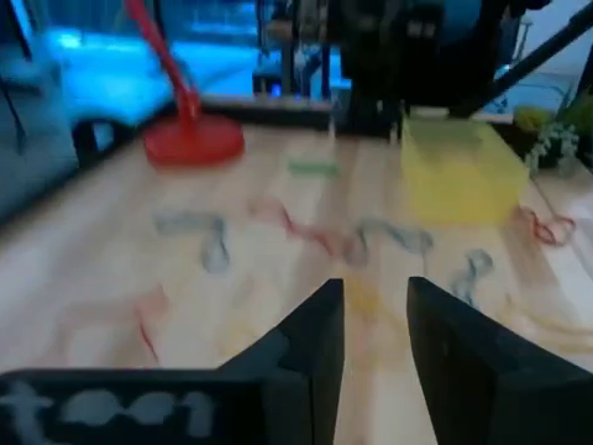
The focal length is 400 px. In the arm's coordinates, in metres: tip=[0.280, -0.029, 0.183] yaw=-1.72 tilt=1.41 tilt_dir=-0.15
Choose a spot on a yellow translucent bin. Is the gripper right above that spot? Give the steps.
Yellow translucent bin: pixel (468, 192)
Where the gripper would land: below the picture
Error right in the picture ≈ 0.137 m
Error up in the picture ≈ 0.336 m
Picture right, in the arm's axes = (cos(yaw), sin(yaw)) = (cos(-1.72), sin(-1.72)) = (-0.149, -0.989)
Picture up, in the arm's axes = (-sin(yaw), cos(yaw)) = (0.989, -0.149)
Move = error right × picture right + error up × picture up = 0.137 × (-0.149, -0.989) + 0.336 × (0.989, -0.149) = (0.312, -0.186) m
New position = tip + move = (0.280, -0.029) + (0.312, -0.186) = (0.592, -0.215) m
Length of the move = √(0.312² + (-0.186)²) = 0.363 m
Lined up (within 0.02 m)? 0.363 ≥ 0.02, so no
